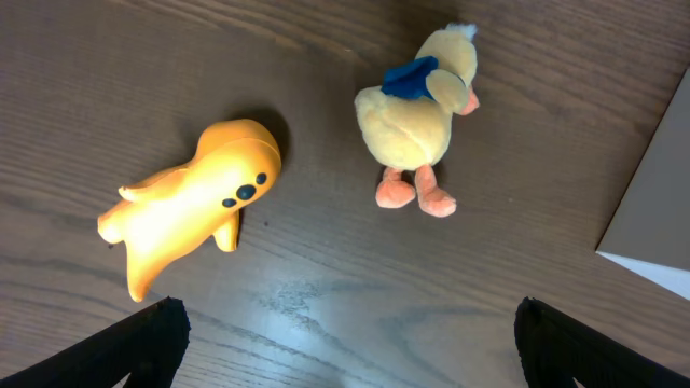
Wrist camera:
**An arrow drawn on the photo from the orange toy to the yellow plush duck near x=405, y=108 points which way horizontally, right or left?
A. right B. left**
A

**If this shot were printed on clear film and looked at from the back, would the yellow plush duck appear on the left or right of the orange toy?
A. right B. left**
B

